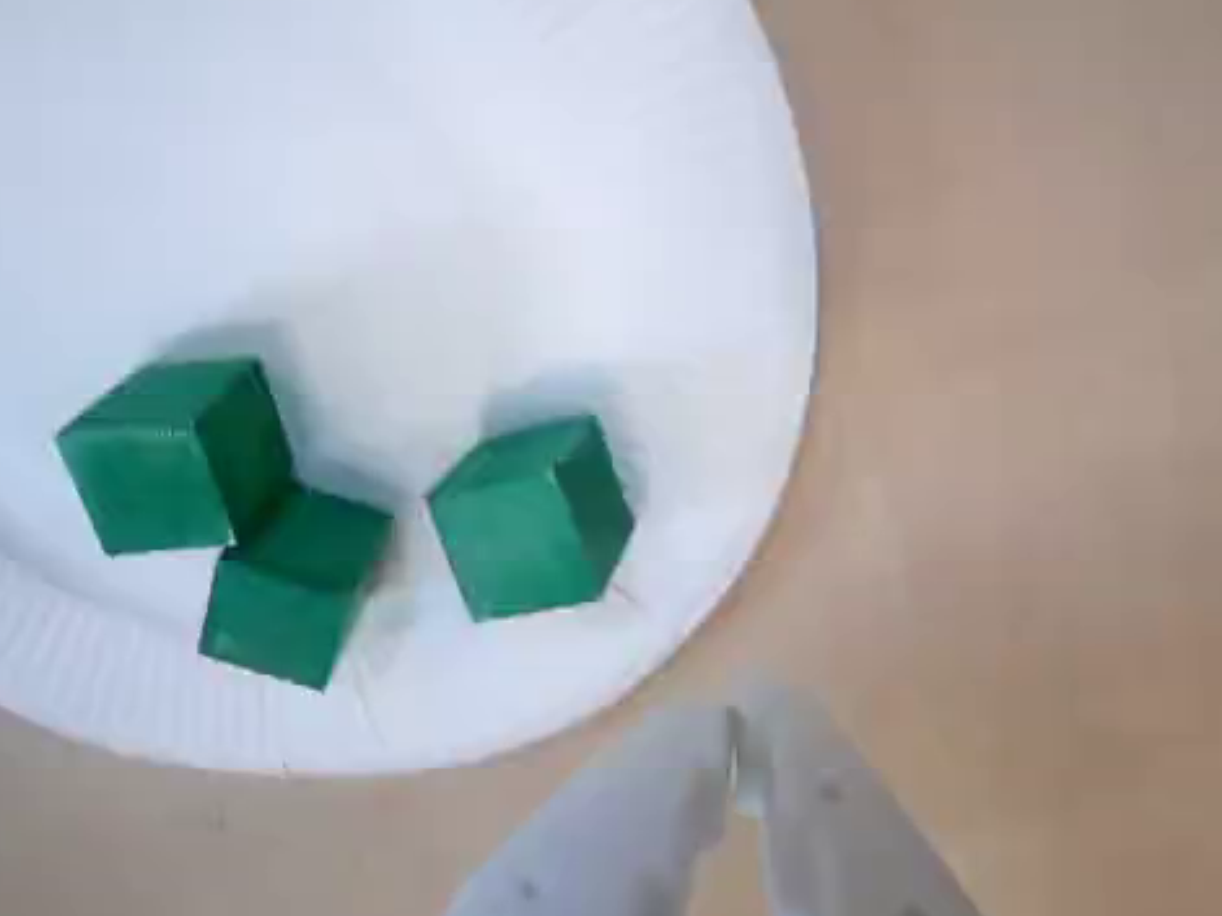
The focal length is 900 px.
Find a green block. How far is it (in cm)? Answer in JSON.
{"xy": [533, 517], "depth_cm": 13.5}
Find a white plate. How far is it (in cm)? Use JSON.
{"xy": [297, 27], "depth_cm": 13.5}
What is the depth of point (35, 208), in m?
0.153
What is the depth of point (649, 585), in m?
0.157
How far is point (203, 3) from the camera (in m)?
0.136
